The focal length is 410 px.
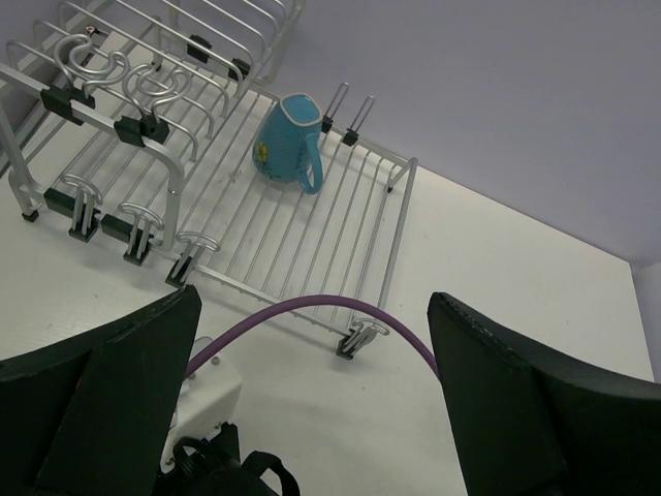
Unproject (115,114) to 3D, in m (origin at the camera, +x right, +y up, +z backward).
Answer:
(-0.293, 0.187, -0.550)

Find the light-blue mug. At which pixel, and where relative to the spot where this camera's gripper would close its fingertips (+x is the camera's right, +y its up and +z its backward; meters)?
(287,142), offset (-0.045, 0.151, -0.346)

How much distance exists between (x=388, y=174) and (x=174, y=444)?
21.93 inches

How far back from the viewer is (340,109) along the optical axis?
65.9 cm

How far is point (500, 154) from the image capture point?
686 mm

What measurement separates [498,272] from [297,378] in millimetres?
417

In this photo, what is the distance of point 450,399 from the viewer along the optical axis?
12.3cm

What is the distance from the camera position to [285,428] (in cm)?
48.0

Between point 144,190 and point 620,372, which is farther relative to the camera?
point 620,372

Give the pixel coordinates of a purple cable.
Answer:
[403, 331]

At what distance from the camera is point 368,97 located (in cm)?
59.4

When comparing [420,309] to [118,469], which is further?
[420,309]

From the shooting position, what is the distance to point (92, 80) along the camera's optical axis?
29.9 cm

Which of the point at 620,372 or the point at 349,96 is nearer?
the point at 349,96

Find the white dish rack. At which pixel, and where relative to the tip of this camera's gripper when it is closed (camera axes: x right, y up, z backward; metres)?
(310,238), offset (-0.022, 0.036, -0.450)

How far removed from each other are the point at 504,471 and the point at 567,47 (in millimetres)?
586

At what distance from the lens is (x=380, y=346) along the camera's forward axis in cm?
57.2

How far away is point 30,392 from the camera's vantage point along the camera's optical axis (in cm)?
6.7

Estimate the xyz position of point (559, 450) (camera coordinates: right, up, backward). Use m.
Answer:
(0.037, -0.032, -0.065)

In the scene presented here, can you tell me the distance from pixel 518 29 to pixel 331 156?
31.7cm
